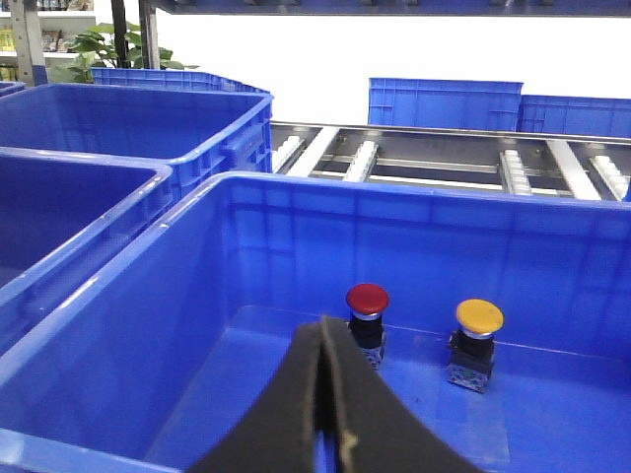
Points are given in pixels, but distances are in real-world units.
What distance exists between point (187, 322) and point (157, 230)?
0.309ft

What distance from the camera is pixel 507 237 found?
0.421 metres

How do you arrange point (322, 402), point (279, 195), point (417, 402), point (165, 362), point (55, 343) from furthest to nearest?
point (279, 195), point (417, 402), point (165, 362), point (55, 343), point (322, 402)

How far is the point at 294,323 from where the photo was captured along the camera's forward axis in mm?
503

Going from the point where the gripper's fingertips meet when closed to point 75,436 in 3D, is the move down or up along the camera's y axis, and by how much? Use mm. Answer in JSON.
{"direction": "down", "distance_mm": 95}

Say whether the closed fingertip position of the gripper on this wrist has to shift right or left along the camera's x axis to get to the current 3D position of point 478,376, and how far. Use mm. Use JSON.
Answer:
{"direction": "right", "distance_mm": 136}

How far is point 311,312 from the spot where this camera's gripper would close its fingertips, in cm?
40.1

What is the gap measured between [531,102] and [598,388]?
1121mm

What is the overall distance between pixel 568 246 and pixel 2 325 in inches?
16.65

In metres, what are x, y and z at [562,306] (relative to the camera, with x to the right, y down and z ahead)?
(0.219, 0.073, 0.439)

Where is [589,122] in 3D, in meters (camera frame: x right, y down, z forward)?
(0.745, -0.287, 1.347)

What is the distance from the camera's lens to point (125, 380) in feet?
1.109

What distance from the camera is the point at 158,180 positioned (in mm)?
459

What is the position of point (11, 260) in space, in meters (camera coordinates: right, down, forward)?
(-0.367, 0.041, 0.581)

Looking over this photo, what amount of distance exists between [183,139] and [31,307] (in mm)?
537

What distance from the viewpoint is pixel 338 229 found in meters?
0.458

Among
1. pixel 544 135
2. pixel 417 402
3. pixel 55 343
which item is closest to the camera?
pixel 55 343

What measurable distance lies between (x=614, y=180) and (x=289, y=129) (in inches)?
25.41

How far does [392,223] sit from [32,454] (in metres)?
0.317

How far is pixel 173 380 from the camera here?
404 mm

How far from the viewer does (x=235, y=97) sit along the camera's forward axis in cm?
74.9

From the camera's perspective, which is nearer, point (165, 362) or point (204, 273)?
point (165, 362)

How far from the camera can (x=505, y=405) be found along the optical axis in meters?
0.411

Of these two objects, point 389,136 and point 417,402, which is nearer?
point 417,402

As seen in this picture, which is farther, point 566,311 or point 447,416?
point 566,311

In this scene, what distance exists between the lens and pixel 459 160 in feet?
3.397

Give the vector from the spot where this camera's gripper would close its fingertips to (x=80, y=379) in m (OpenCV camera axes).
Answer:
(-0.145, 0.061, 0.177)
